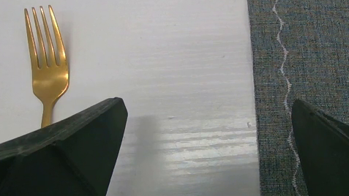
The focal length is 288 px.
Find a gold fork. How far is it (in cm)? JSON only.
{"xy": [47, 65], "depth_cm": 18.9}
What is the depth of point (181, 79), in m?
0.188
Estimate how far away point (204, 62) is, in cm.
19.2
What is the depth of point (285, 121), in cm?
17.7
